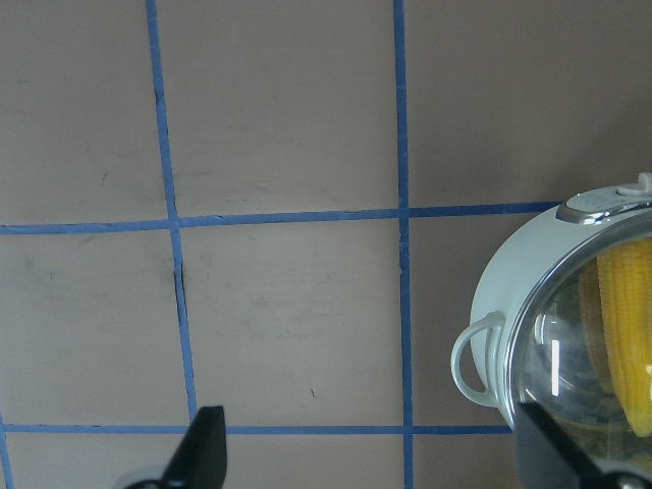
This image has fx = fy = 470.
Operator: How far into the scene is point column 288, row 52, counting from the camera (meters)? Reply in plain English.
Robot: Along the camera's viewing axis, point column 288, row 52 is 0.458 m out.
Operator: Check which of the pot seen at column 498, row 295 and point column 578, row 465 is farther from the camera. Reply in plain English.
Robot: Given the pot seen at column 498, row 295 and point column 578, row 465, the farther one from the lens is the pot seen at column 498, row 295.
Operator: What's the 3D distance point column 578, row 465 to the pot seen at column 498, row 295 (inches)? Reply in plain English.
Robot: The distance separating point column 578, row 465 and the pot seen at column 498, row 295 is roughly 11.6 in.
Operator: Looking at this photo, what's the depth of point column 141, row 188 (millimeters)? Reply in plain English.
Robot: In camera coordinates, point column 141, row 188 has a depth of 493 mm.
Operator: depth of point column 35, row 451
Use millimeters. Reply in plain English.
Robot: In camera coordinates, point column 35, row 451 has a depth of 558 mm.
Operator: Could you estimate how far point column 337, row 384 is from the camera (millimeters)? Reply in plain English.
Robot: The z-distance from the camera to point column 337, row 384 is 511 mm.
